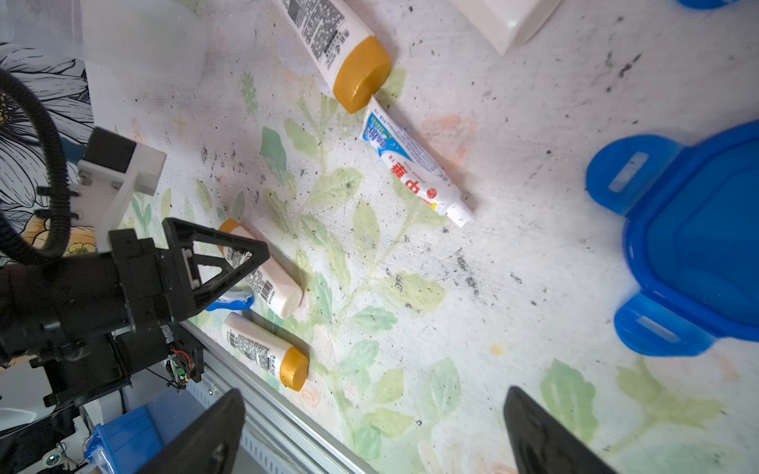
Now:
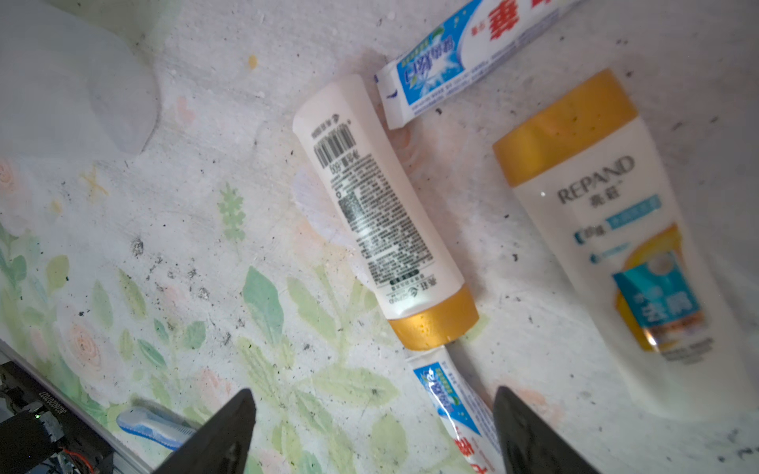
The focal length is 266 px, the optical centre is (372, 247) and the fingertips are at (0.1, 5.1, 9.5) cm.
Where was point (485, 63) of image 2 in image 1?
out of view
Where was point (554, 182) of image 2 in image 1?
out of view
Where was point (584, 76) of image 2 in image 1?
out of view
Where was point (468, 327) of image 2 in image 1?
[386, 72]
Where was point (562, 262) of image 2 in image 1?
out of view
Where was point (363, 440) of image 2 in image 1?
[349, 236]
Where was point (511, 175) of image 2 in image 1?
out of view
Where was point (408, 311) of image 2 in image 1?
[337, 67]
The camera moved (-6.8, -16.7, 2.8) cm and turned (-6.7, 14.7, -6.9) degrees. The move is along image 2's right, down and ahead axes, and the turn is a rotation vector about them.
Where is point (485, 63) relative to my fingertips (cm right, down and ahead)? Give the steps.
Same point in image 1: out of view, so can't triangulate
Estimated depth ~ 10.6 cm
Right of the camera ~ 4.5 cm
Down from the camera ~ -6.9 cm
From the fingertips = (right, down, depth) - fingertips = (4.5, -6.9, 10.6) - (0.1, 5.1, 9.5) = (4.4, -12.0, 1.1) cm
Between the fingers? no
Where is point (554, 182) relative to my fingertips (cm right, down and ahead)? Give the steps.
Same point in image 1: out of view, so can't triangulate
Estimated depth ~ 9.7 cm
Right of the camera ~ 6.7 cm
Down from the camera ~ -2.2 cm
From the fingertips = (right, down, depth) - fingertips = (6.7, -2.2, 9.7) - (0.1, 5.1, 9.5) = (6.6, -7.3, 0.2) cm
Between the fingers? no
